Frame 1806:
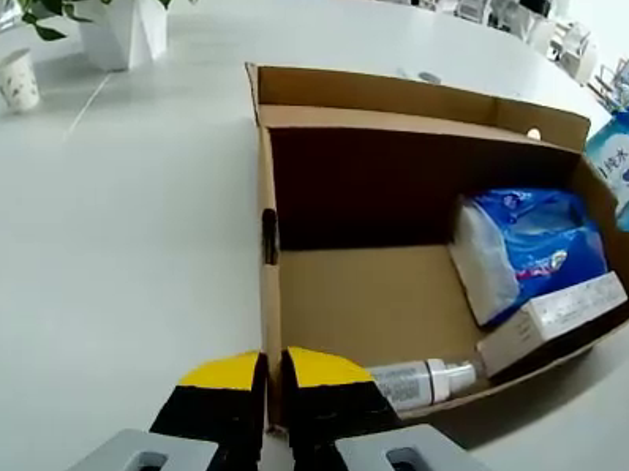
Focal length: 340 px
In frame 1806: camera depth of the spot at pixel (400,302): 0.22m
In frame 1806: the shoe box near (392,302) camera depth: 0.22m
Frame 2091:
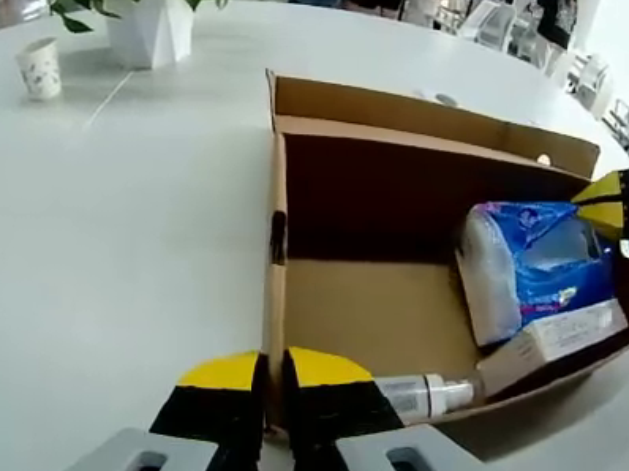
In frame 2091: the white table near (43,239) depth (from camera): 0.21m
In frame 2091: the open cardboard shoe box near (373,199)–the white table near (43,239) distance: 0.27m
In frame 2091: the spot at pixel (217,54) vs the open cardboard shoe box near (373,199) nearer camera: the open cardboard shoe box near (373,199)
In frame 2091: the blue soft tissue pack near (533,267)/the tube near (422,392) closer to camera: the tube
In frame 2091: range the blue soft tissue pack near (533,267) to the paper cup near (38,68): 0.60m
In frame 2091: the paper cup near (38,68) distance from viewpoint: 0.30m
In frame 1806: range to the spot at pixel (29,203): 0.24m
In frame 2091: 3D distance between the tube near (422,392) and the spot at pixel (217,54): 0.56m
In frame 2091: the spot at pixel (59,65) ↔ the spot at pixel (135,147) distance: 0.40m
